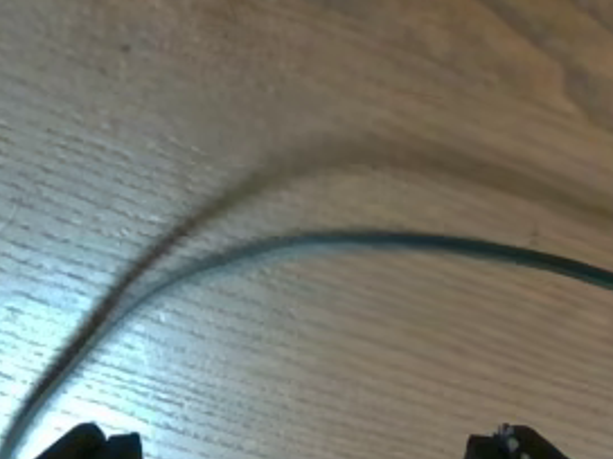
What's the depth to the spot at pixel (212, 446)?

0.216 m

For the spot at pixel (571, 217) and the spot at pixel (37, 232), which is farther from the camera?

the spot at pixel (571, 217)

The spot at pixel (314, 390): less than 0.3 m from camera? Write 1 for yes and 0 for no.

1

